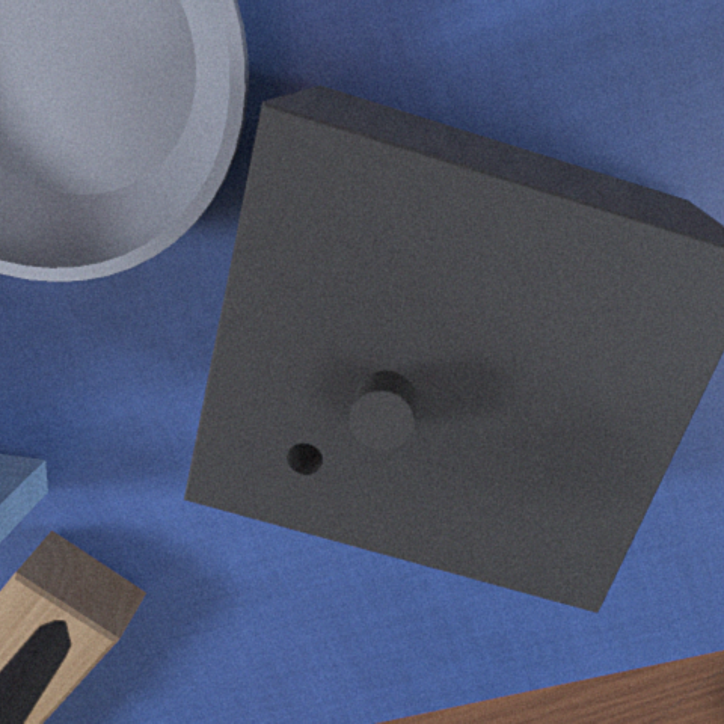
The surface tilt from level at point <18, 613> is 0 degrees.
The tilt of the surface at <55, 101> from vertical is 90 degrees.
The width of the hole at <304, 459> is 0.6 centimeters.
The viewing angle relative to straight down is 24 degrees.
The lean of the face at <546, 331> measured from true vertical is 90 degrees.
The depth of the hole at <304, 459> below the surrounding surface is 0.6 centimeters.
